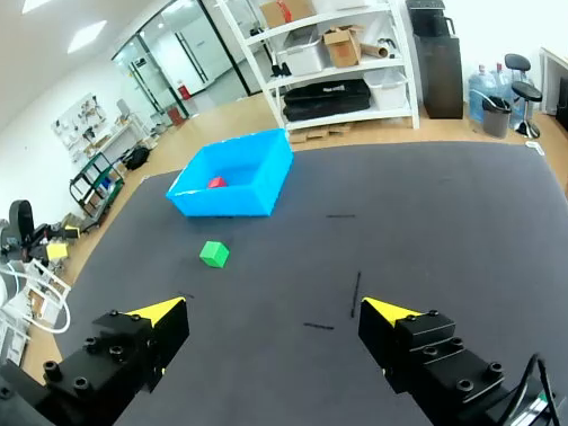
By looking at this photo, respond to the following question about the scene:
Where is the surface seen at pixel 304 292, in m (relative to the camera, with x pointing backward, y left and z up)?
(-0.286, -0.026, -0.099)

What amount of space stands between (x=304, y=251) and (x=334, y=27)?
1644 mm

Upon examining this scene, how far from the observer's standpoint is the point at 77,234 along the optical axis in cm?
270.6

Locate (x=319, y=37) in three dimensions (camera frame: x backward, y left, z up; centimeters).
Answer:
(-136.0, -25.6, 126.1)

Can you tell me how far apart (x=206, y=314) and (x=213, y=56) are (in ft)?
13.477

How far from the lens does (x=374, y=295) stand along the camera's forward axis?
0.248 meters

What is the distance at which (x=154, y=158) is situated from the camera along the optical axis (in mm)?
3222

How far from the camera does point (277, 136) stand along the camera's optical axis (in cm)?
42.8

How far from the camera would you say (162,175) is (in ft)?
2.411

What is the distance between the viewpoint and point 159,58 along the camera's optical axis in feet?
10.697

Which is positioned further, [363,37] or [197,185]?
[363,37]

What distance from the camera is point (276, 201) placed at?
42.1cm

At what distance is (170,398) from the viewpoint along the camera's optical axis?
0.226m

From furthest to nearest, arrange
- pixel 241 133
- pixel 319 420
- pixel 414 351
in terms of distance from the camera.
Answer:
pixel 241 133
pixel 319 420
pixel 414 351

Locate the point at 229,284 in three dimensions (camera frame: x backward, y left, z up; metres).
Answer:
(-0.336, 0.081, -0.106)

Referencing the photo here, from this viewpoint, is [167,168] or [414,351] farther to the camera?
[167,168]

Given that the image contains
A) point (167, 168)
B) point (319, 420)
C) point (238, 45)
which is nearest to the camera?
point (319, 420)

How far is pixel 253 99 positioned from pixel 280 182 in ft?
10.817

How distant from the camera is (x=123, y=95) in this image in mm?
3585

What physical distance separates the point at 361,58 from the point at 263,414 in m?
1.864

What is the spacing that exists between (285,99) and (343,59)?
667 mm

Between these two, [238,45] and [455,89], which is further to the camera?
[238,45]

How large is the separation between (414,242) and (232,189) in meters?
0.275
